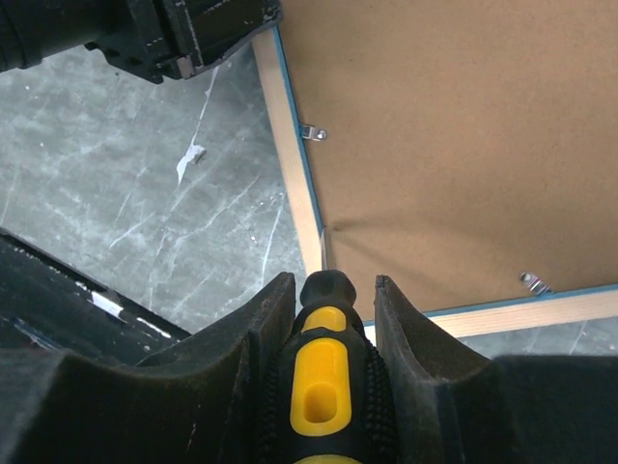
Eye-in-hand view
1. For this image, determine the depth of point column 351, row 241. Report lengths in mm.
Roughly 276 millimetres.
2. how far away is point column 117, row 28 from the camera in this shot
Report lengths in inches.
Roughly 7.5 inches.
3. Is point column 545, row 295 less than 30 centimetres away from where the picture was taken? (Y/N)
Y.
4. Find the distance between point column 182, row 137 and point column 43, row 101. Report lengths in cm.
Roughly 12.5 centimetres.
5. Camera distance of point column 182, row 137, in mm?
Roughly 308 millimetres.
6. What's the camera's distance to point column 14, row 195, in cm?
Roughly 36.6 centimetres.
